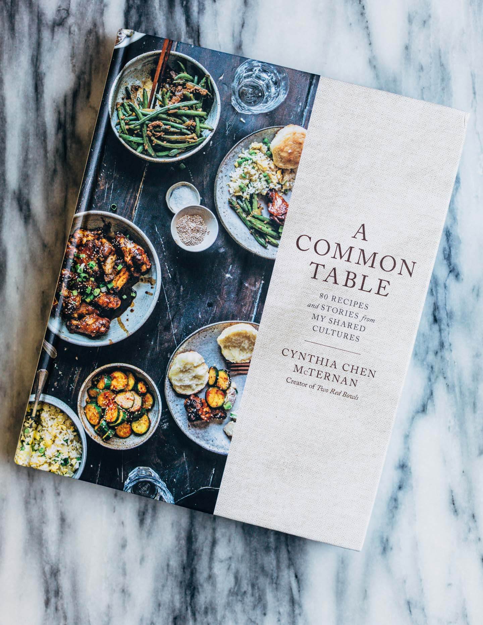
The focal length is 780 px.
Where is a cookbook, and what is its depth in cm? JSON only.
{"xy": [240, 287], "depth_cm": 44.4}
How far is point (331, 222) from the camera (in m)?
0.437
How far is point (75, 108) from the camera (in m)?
0.469
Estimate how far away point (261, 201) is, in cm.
44.3
